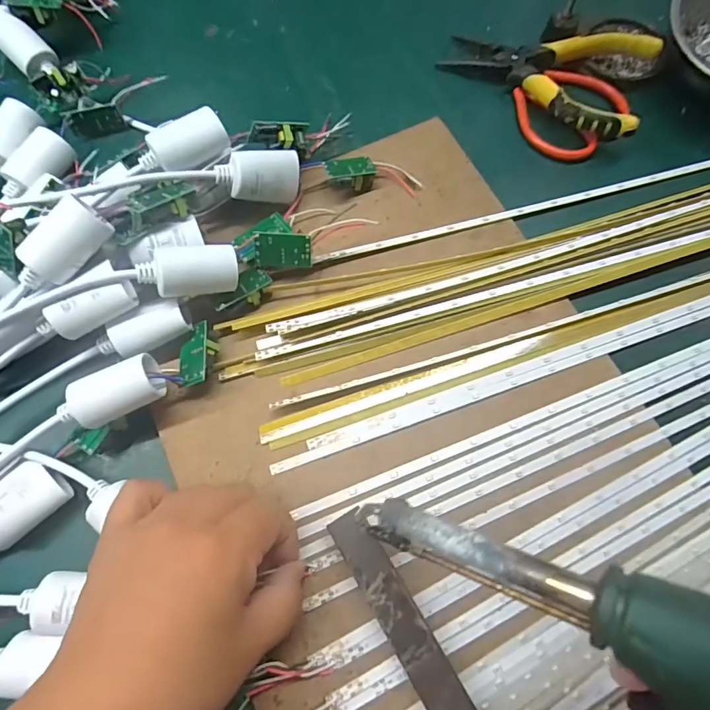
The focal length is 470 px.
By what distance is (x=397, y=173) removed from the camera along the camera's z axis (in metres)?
0.333

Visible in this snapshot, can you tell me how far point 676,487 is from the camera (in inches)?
10.42

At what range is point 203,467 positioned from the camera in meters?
0.270

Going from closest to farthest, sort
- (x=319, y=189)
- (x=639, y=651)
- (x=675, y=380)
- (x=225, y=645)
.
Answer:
(x=639, y=651) < (x=225, y=645) < (x=675, y=380) < (x=319, y=189)

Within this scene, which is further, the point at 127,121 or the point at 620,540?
the point at 127,121

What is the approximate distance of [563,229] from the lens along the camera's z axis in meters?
0.319

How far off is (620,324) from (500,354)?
0.080 meters

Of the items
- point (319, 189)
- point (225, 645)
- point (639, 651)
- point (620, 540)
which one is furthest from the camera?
point (319, 189)

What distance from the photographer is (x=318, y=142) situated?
347mm

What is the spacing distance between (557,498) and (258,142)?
28.4 cm

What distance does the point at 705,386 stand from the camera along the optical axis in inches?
11.19

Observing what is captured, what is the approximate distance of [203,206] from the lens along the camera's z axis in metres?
0.305

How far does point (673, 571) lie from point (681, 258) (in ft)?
0.626

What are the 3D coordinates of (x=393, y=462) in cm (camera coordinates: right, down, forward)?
(2.2, 6.2, 27.1)

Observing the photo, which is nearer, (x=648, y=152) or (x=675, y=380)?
(x=675, y=380)

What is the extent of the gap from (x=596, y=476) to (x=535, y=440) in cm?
3.8

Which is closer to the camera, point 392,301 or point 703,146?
point 392,301

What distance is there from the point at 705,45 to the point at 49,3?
0.486 m

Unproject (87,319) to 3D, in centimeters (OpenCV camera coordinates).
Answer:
(-14.6, -1.9, 25.7)

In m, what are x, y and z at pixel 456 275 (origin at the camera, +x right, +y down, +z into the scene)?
(0.065, -0.051, 0.302)

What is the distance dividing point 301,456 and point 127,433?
104 mm

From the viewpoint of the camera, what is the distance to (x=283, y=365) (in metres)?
0.287

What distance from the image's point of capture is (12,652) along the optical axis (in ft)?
0.733
